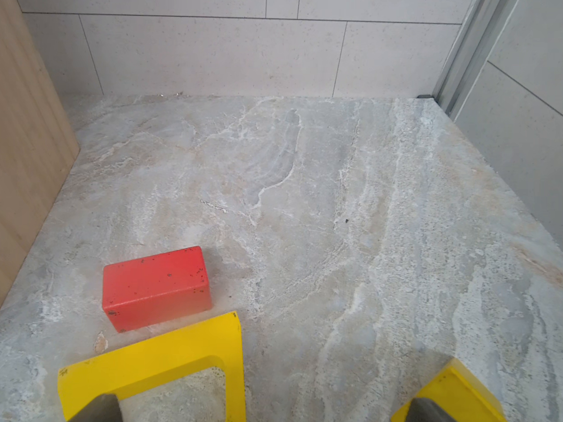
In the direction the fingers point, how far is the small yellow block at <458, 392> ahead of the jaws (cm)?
3.8 centimeters
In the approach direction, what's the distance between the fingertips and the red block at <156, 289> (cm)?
8.0 centimeters
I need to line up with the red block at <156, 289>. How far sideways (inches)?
2.4 inches left
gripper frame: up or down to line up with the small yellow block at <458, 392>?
Down
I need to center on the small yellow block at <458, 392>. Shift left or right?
Right
